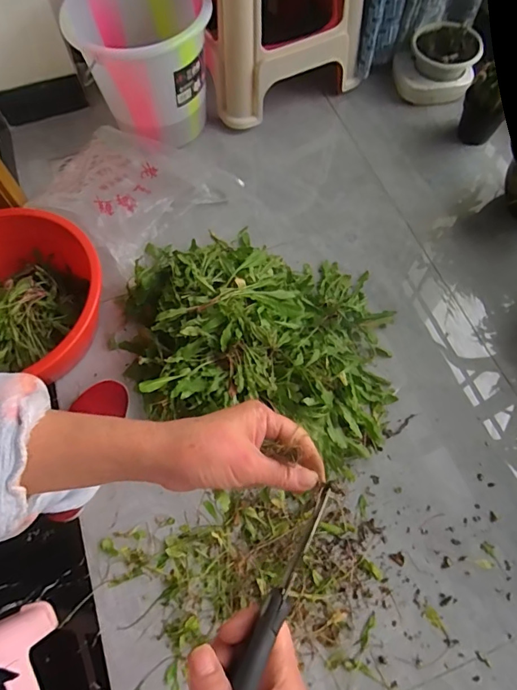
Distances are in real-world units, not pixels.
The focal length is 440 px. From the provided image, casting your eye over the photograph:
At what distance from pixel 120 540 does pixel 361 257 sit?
0.70m

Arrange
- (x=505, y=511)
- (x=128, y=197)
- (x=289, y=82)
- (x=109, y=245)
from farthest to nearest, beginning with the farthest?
1. (x=289, y=82)
2. (x=128, y=197)
3. (x=109, y=245)
4. (x=505, y=511)

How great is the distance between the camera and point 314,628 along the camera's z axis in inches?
25.82

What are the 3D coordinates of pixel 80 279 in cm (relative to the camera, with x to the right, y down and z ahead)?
(-36.3, -13.4, 89.8)

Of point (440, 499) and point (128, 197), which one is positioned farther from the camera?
point (128, 197)

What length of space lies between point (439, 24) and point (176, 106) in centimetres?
67.8

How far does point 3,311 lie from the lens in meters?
0.79

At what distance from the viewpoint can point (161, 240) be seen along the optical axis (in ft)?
3.18

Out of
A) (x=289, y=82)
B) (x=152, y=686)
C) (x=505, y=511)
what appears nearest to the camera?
(x=152, y=686)

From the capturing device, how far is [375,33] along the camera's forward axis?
3.409ft

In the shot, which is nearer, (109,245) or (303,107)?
(109,245)

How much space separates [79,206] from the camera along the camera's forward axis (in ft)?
2.80

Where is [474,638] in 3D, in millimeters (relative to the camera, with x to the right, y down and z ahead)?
(317, 430, 644)

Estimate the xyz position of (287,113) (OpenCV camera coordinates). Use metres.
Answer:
(0.071, -0.574, 1.092)

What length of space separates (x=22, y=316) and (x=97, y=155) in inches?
15.83

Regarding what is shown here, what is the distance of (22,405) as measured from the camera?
281 millimetres

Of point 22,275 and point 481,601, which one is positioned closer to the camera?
point 481,601

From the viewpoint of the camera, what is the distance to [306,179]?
1015 mm

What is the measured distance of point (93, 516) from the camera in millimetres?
735

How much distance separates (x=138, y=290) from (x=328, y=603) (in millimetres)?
623

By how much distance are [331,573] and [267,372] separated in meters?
0.33

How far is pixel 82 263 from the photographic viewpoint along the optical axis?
88.8cm

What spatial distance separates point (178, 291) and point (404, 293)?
0.45 m
